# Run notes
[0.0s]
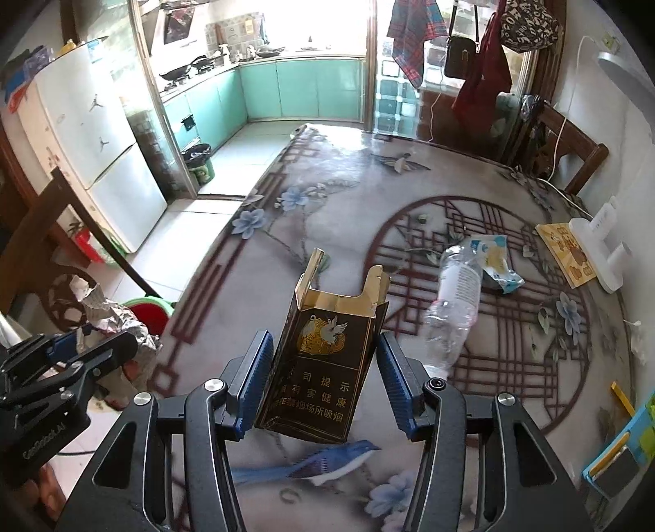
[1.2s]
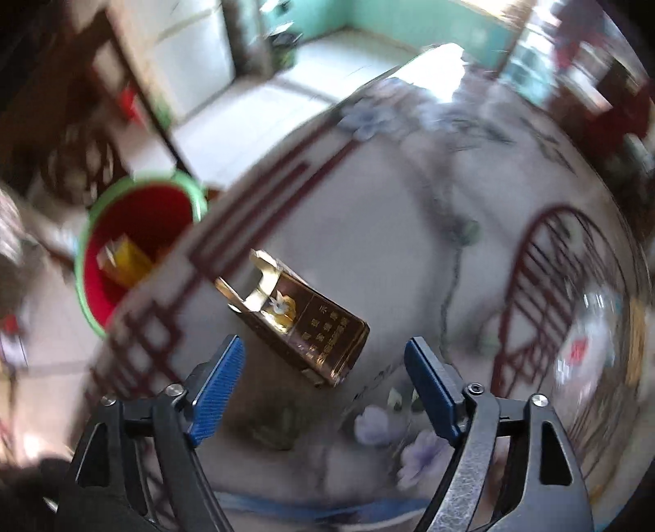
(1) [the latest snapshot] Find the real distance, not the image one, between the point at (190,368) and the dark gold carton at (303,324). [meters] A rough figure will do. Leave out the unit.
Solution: 0.09
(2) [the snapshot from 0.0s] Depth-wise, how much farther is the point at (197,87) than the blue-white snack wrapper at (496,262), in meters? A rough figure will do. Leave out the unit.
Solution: 1.20
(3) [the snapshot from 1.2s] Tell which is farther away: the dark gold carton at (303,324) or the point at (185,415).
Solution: dark gold carton at (303,324)
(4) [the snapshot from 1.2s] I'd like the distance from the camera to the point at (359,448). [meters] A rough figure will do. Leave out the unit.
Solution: 0.14
